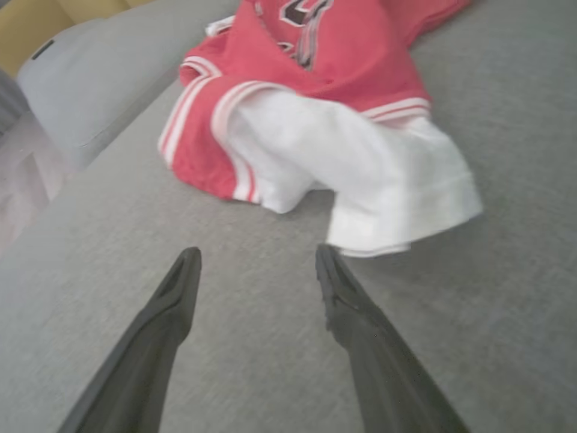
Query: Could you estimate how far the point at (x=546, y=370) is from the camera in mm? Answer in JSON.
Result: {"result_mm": 96}
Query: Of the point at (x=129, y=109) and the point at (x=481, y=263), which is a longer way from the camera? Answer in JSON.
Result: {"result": "point at (x=129, y=109)"}
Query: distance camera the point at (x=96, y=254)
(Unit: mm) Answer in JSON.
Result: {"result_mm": 190}
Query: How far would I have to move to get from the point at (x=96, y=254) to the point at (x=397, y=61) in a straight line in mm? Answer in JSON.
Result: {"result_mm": 216}
